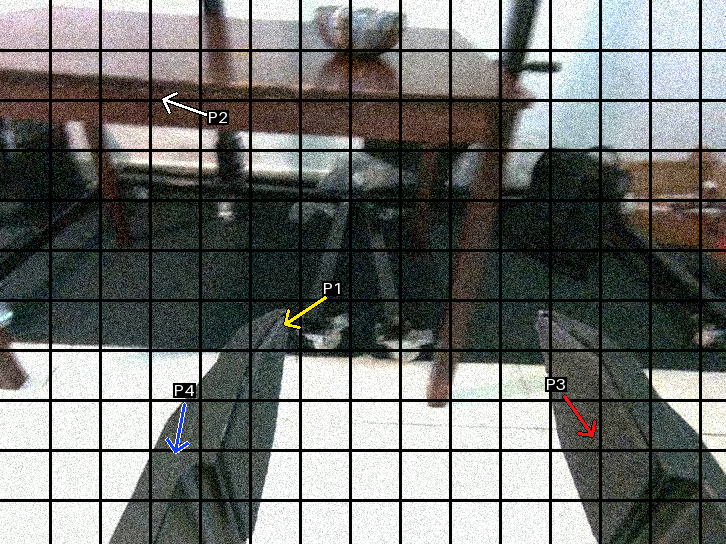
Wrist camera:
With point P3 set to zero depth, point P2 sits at 51.9 centimeters.
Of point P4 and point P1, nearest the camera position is point P4.
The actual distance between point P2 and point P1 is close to 59.5 centimeters.
